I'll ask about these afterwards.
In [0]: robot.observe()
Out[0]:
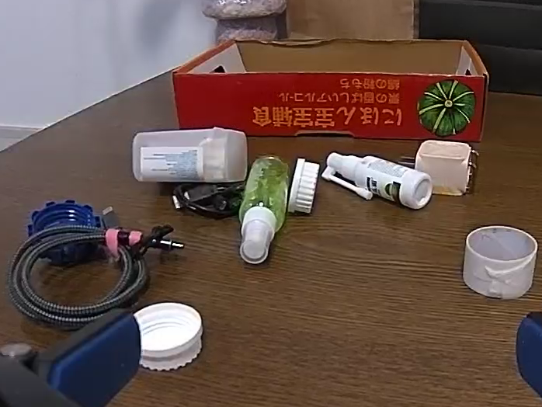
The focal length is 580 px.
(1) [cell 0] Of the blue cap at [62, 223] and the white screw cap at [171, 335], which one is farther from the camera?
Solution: blue cap
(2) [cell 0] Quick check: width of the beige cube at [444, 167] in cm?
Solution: 4.9
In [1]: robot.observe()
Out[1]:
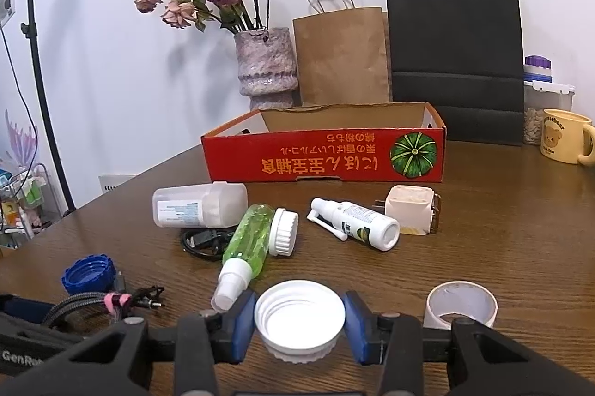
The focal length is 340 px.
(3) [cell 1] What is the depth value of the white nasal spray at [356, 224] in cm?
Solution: 29.5
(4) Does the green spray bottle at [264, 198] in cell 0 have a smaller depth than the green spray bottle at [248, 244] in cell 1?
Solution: Nope.
